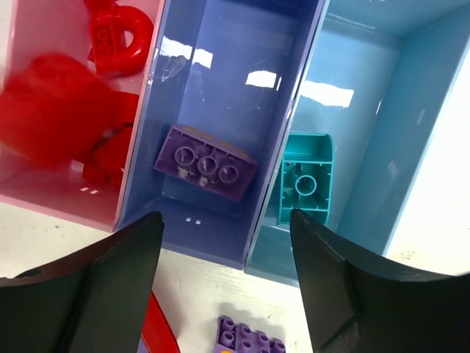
If this photo were printed on thin paper and viewed from the printed side, on which side would the teal brick seen at 307,180 be: right or left?
Right.
If the purple brick seen at 205,163's image x-coordinate (increasing rightward) were mistakenly reported using the teal brick seen at 307,180's, would the value be too large or too small?
Too large.
